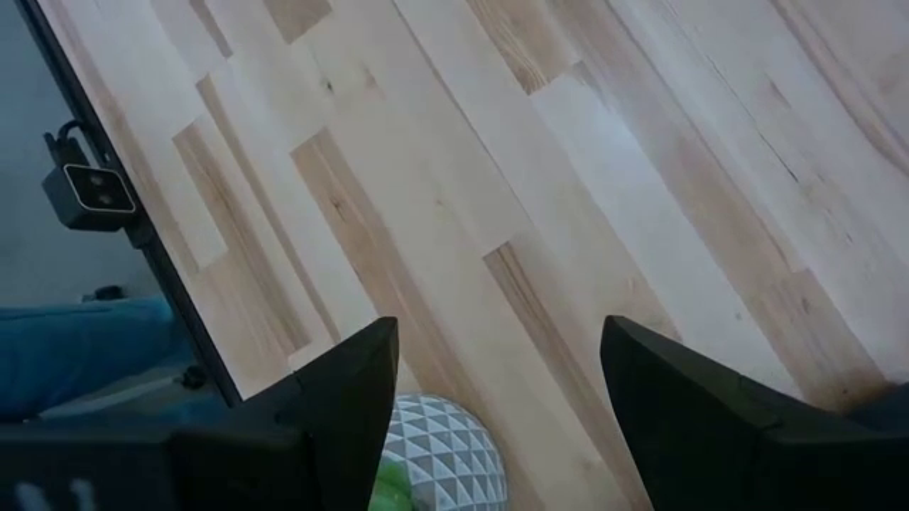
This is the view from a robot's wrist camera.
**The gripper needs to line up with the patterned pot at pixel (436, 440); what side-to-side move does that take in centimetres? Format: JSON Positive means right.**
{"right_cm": -2.4}

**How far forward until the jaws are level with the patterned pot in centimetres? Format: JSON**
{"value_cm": 11.4}

